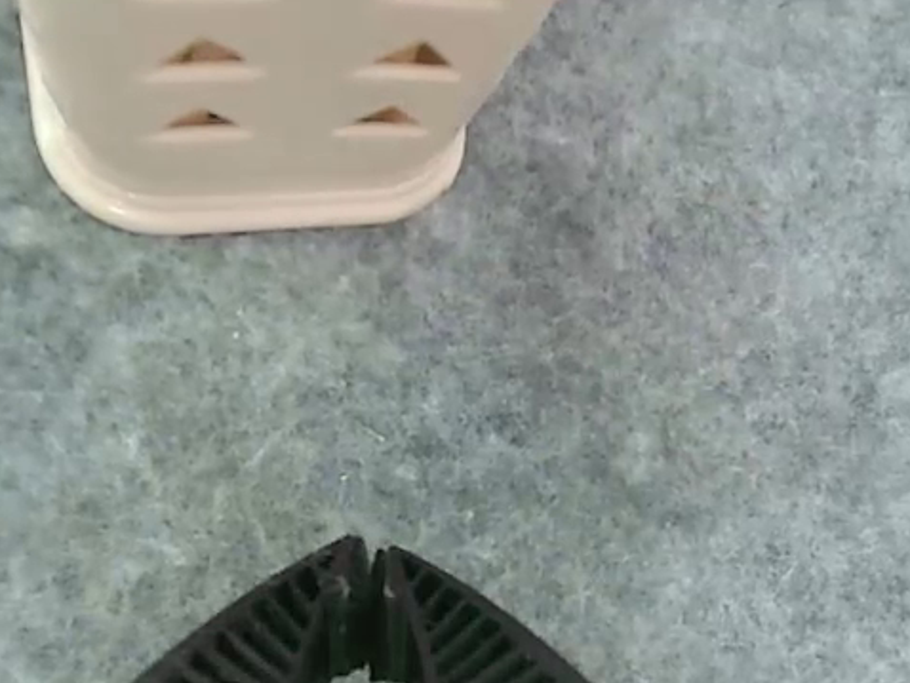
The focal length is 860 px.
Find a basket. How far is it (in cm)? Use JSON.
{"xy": [252, 107], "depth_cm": 11.7}
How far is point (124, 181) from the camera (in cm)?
13.1
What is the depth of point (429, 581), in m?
0.120
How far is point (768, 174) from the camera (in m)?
0.180
